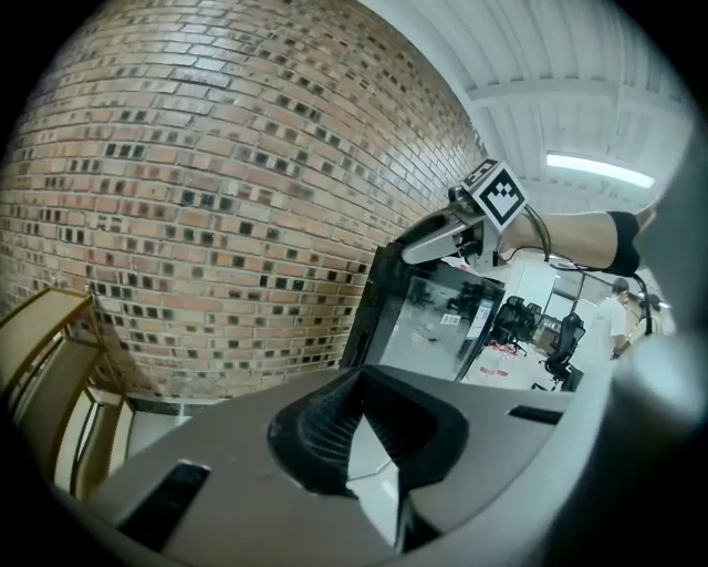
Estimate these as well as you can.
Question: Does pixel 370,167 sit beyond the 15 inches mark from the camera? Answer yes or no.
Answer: yes

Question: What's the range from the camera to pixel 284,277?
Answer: 25.2 inches

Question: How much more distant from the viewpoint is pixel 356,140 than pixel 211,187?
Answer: 8.2 inches

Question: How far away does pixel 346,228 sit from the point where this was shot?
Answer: 28.6 inches

